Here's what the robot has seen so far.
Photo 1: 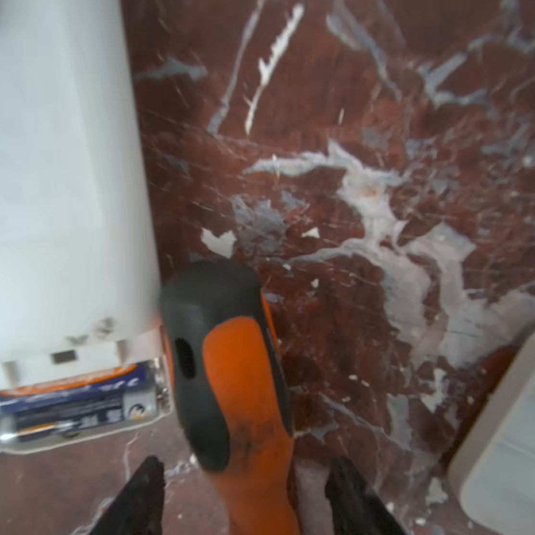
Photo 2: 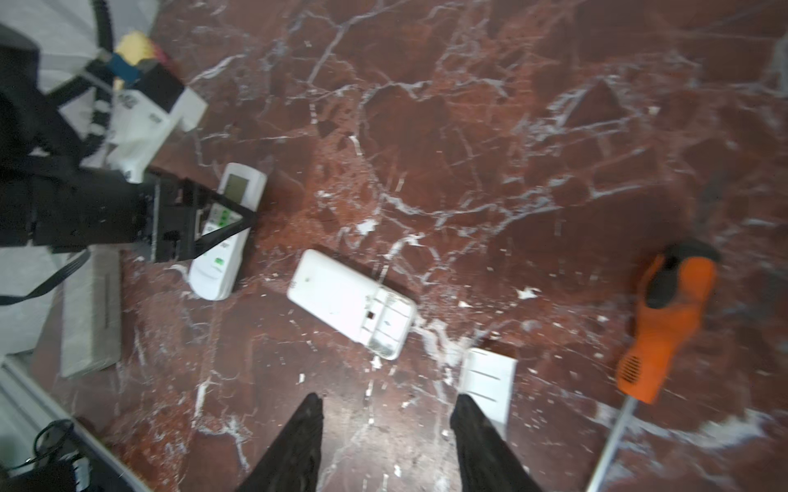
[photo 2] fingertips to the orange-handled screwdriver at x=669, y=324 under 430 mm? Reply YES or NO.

YES.

